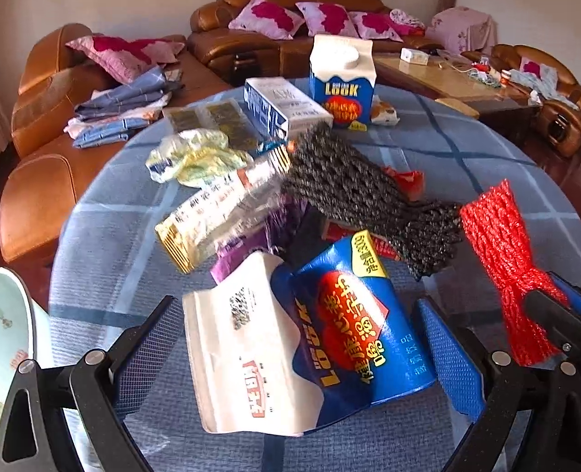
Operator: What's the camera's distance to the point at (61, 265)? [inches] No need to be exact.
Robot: roughly 7 inches
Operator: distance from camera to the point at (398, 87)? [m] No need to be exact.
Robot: roughly 0.98 meters
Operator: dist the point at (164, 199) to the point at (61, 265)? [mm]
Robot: roughly 109 millimeters
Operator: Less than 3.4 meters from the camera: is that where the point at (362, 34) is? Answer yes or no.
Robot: yes
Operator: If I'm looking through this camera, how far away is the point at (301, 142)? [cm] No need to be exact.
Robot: roughly 15 centimeters
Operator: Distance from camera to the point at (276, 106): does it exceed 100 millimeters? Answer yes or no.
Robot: yes
